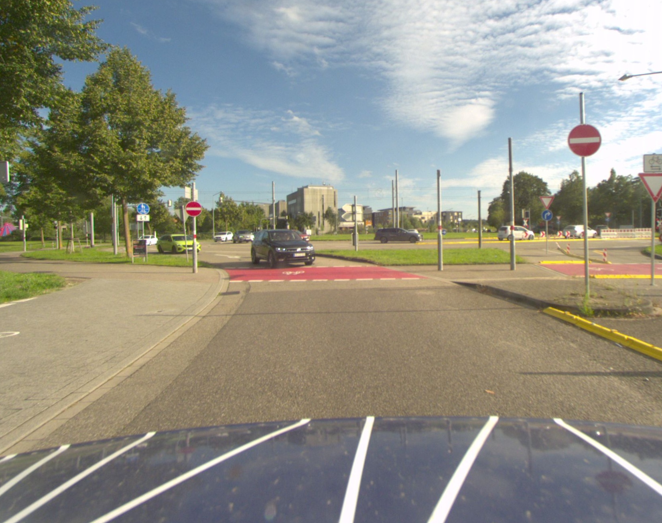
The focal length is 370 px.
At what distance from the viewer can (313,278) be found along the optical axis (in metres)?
12.9

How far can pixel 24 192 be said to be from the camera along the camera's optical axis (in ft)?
116

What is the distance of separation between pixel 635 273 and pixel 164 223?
7939 centimetres

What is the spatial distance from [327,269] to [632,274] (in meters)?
10.9

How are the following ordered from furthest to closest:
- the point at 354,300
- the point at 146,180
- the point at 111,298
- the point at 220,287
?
the point at 146,180 > the point at 220,287 > the point at 111,298 > the point at 354,300

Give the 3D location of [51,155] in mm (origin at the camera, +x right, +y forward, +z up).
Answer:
(-12796, 18272, 4997)

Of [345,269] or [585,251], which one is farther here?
[585,251]

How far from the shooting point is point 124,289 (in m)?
11.8

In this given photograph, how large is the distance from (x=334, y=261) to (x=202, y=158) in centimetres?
1084

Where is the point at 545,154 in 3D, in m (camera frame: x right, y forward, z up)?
(3.92, 6.12, 1.93)

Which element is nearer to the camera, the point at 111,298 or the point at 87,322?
the point at 87,322

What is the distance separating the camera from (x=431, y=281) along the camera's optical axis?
11055 mm

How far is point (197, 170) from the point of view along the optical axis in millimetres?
22331

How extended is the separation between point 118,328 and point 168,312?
124 cm

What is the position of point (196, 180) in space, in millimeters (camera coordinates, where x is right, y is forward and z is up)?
(-8020, 23109, 5027)

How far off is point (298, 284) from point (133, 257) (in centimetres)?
1495

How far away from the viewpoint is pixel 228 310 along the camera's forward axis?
27.4 ft

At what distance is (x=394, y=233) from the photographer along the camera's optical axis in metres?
33.6

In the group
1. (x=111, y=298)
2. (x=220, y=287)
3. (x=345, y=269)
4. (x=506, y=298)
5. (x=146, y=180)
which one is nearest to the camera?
(x=506, y=298)

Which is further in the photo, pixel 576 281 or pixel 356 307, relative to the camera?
pixel 576 281

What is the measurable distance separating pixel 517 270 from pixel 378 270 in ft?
17.1

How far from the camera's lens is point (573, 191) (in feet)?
228

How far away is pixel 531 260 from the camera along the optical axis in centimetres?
1629
